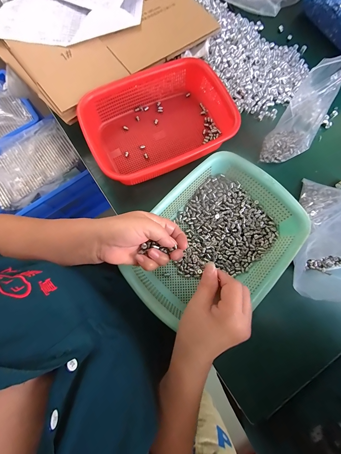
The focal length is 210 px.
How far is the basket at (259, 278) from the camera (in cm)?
38.7
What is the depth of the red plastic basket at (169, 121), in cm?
45.2
